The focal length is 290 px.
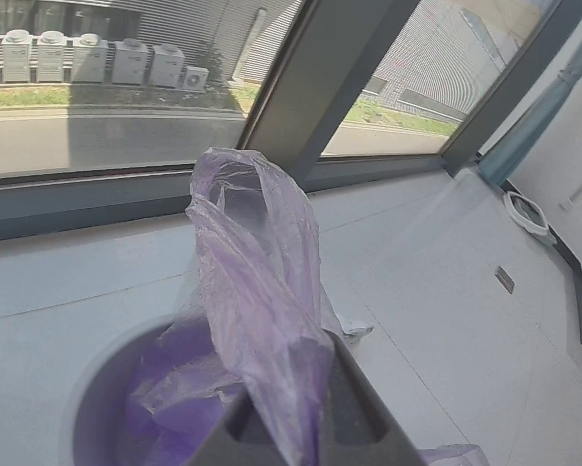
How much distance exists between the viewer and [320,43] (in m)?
0.426

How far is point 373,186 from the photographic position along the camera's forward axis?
106.3 cm

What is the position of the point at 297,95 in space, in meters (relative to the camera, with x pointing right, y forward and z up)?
(0.012, 0.490, 0.249)

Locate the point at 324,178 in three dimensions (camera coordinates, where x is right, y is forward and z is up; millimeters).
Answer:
(99, 852, 162)

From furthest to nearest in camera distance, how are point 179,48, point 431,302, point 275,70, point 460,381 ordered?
1. point 431,302
2. point 460,381
3. point 275,70
4. point 179,48

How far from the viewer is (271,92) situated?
53.5 cm

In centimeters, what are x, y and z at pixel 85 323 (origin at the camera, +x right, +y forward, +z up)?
(-31.2, 38.8, -14.8)

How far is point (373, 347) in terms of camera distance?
2.000 ft

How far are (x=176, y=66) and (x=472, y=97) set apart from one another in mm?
1447

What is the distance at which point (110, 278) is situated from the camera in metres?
0.449

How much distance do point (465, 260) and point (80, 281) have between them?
1192mm

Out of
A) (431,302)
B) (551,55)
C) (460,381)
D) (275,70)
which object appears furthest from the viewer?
(551,55)

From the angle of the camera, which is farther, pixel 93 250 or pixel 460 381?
pixel 460 381

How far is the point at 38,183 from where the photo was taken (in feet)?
1.355

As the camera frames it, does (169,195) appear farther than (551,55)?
No

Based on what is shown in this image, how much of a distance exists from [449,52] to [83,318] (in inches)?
48.08

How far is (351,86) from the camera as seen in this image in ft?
1.431

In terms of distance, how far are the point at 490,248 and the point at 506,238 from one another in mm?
345

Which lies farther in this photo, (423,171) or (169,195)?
(423,171)

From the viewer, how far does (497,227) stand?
1.479 m

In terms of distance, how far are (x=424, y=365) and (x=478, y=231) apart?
0.943 meters

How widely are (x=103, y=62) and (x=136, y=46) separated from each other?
2.22 inches

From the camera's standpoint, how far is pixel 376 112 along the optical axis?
87.2 cm
